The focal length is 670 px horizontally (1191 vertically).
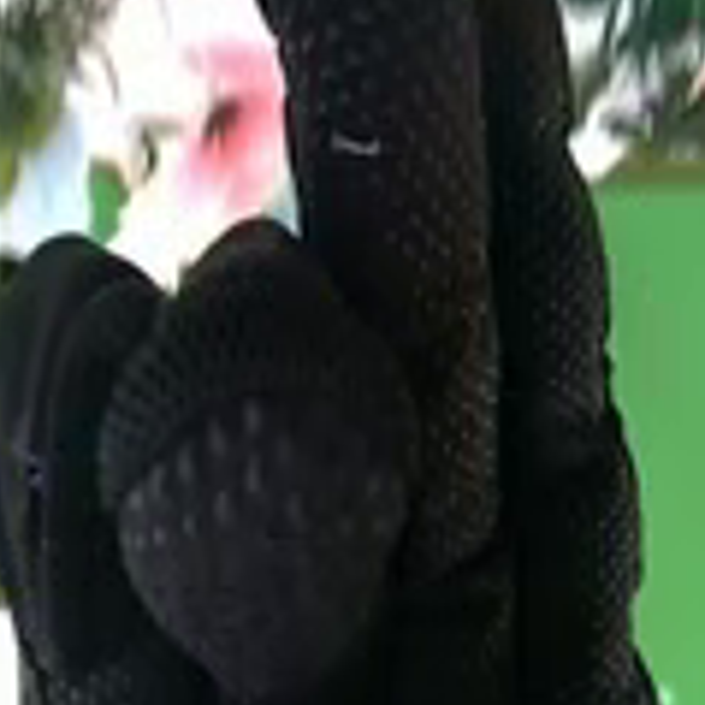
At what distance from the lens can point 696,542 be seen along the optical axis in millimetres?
1271

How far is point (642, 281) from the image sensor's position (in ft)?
4.146

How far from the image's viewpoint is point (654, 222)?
1.254 m

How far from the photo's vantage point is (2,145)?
0.238 m

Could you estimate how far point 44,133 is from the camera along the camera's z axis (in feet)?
0.793
